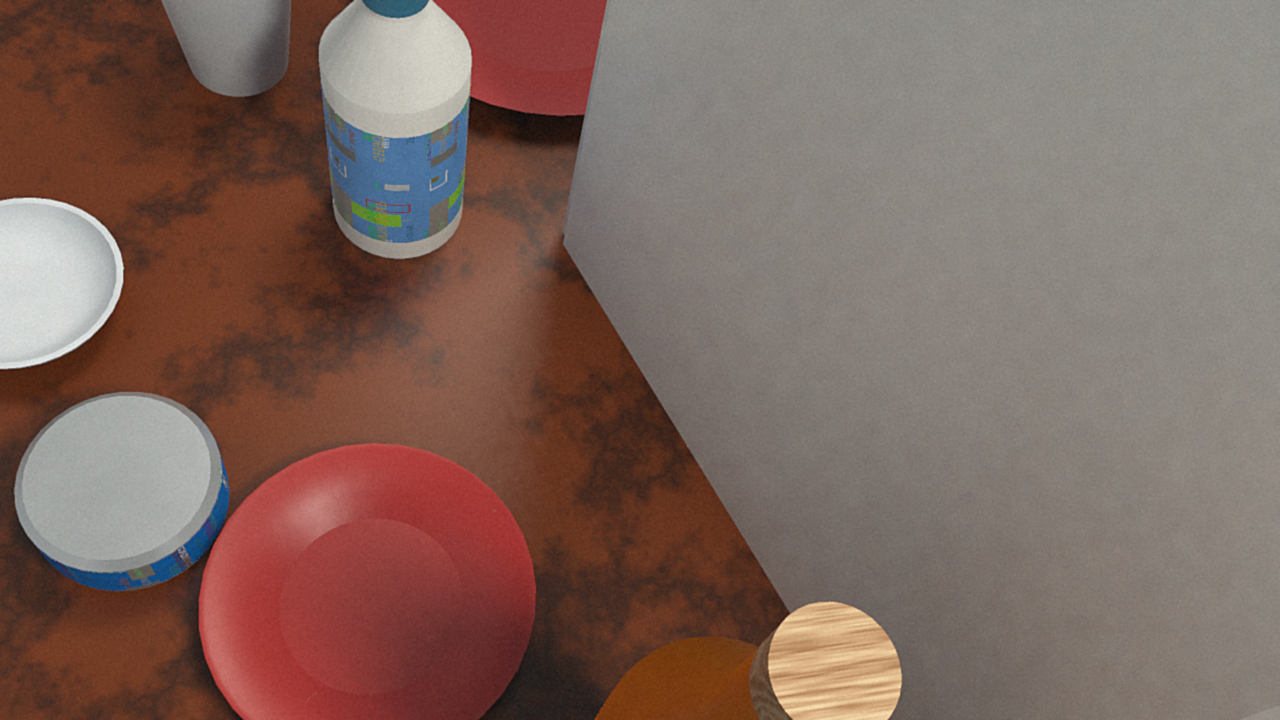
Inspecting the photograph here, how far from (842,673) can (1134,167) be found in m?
0.14

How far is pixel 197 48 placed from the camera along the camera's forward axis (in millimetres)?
636

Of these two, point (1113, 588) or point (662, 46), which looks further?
point (662, 46)

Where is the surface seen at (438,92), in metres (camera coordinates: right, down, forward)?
(-0.090, -0.120, 0.540)

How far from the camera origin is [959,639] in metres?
0.45

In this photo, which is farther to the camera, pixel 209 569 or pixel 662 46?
pixel 209 569

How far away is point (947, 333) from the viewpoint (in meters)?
0.39

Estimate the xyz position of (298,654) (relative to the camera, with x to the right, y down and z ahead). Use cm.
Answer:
(-15.1, 13.0, 53.4)

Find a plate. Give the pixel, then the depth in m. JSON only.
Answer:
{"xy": [367, 591], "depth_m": 0.552}

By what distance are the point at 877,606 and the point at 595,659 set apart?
0.14 m

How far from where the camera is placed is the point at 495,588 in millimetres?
555

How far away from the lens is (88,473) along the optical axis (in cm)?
52.5

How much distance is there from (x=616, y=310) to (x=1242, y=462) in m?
0.37

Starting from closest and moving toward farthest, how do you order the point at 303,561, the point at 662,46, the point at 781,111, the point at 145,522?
the point at 781,111 → the point at 662,46 → the point at 145,522 → the point at 303,561

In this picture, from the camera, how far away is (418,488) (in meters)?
0.57

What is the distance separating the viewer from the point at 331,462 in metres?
0.56

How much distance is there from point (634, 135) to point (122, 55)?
1.069ft

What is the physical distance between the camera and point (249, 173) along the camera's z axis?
0.65m
